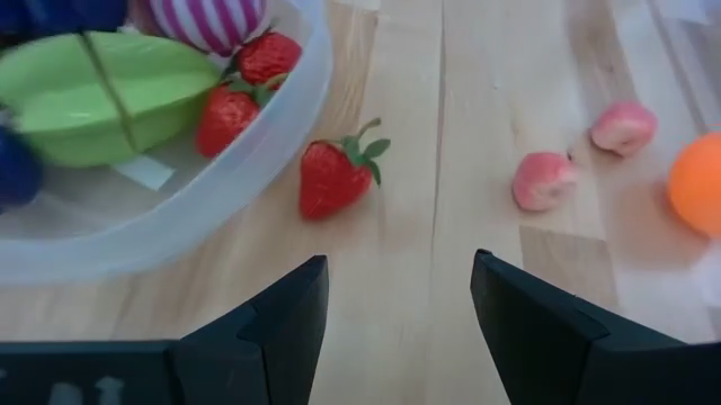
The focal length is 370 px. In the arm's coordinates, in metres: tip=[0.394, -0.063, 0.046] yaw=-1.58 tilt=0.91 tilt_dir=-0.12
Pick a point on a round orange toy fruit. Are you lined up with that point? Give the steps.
Round orange toy fruit: at (694, 179)
Spot straight below the gripper: (371, 314)
Error right in the image: about 0.152 m
Error up in the image: about 0.061 m
Image right, in the arm's axes = (cos(yaw), sin(yaw)) = (cos(-1.58), sin(-1.58)) = (-0.009, -1.000)
Image up, in the arm's axes = (-sin(yaw), cos(yaw)) = (1.000, -0.009)
Move = error right * image right + error up * image up = 0.152 * (-0.009, -1.000) + 0.061 * (1.000, -0.009) = (0.060, -0.153) m
Target = tip + move = (0.394, -0.063) + (0.060, -0.153) = (0.454, -0.216) m
Length of the move = sqrt(0.060^2 + (-0.153)^2) = 0.164 m
Lined up (within 0.02 m)? 0.164 >= 0.02, so no
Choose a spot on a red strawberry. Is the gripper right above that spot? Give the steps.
Red strawberry: at (268, 55)
Spot straight below the gripper: (371, 314)
Error right in the image: about -0.054 m
Error up in the image: about 0.110 m
Image right, in the arm's axes = (cos(yaw), sin(yaw)) = (cos(-1.58), sin(-1.58)) = (-0.009, -1.000)
Image up, in the arm's axes = (-sin(yaw), cos(yaw)) = (1.000, -0.009)
Move = error right * image right + error up * image up = -0.054 * (-0.009, -1.000) + 0.110 * (1.000, -0.009) = (0.110, 0.053) m
Target = tip + move = (0.394, -0.063) + (0.110, 0.053) = (0.504, -0.010) m
Length of the move = sqrt(0.110^2 + 0.053^2) = 0.122 m
Lined up (within 0.02 m)? 0.122 >= 0.02, so no
